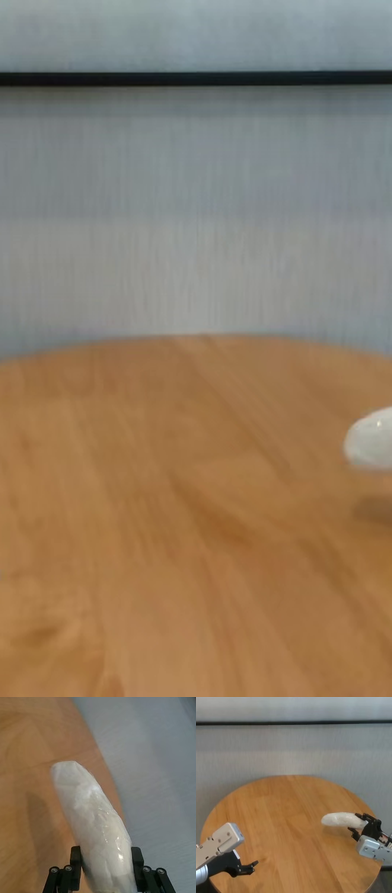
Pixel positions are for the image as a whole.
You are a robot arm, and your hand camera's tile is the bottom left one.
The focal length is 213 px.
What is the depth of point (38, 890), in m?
0.18
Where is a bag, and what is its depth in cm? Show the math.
Pixel: (92, 825)
Edge pixels: (74, 838), (122, 821)
Size in the image = √((122 - 74)² + (838 - 821)²) = 51 px
Real size ≈ 4.2 cm
Depth = focal length × real size / size in the image = 213 × 4.2 / 51 = 17.5 cm
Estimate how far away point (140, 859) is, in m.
0.15
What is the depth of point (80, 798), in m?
0.18
